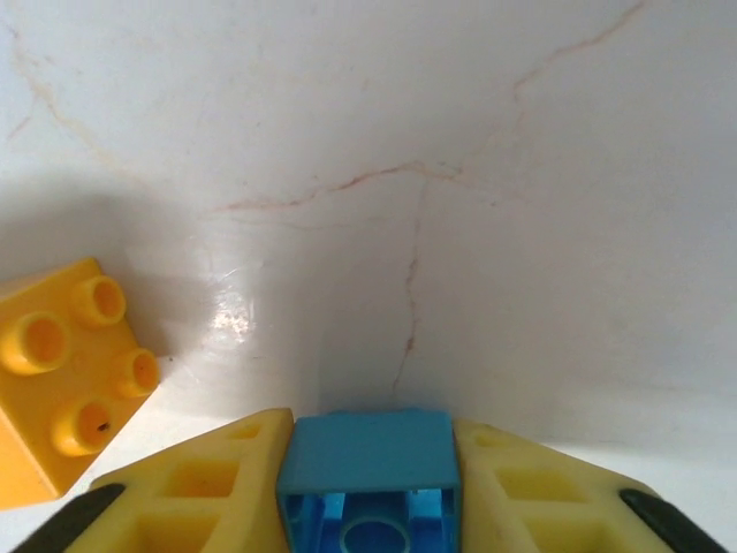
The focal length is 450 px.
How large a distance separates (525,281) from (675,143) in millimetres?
33

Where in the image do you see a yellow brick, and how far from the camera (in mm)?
[69,380], 75 mm

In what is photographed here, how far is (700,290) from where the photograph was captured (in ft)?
0.273

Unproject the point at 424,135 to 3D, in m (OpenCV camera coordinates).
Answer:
(0.010, -0.024, 0.077)

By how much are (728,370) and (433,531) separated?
0.216 ft

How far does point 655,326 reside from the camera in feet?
0.283

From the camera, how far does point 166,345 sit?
96 millimetres

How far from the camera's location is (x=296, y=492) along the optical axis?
2.89 inches

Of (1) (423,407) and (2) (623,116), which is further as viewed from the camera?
(1) (423,407)

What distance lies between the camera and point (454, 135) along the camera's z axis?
3.03 inches

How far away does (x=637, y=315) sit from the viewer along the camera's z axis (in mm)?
86

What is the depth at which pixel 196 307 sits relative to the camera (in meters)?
0.092

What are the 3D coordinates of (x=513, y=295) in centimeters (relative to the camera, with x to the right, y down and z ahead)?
(2.8, 0.4, 8.6)

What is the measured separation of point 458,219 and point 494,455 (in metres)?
0.041

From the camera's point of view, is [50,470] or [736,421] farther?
[736,421]

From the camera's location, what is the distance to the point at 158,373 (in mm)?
94

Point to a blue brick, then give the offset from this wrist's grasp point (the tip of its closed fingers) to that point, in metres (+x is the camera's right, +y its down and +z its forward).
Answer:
[369,467], offset (-0.001, -0.001, -0.018)
